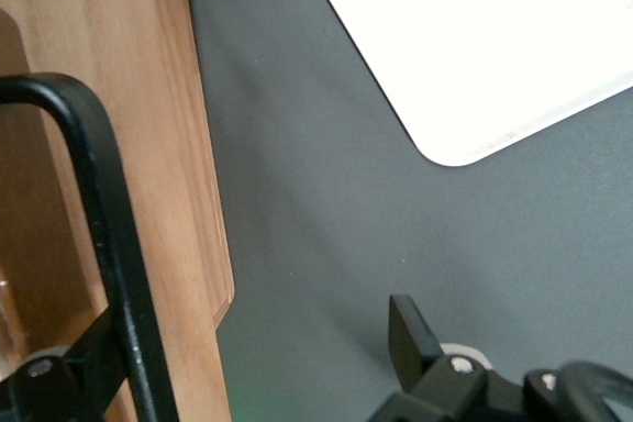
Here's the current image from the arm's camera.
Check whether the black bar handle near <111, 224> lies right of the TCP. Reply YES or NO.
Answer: NO
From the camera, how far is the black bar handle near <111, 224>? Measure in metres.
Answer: 0.114 metres
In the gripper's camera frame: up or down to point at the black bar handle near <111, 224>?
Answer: up
